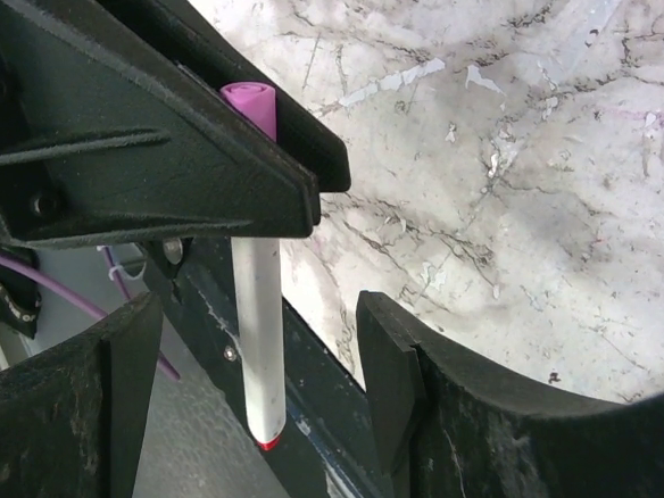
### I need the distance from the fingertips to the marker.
approx. 7 cm

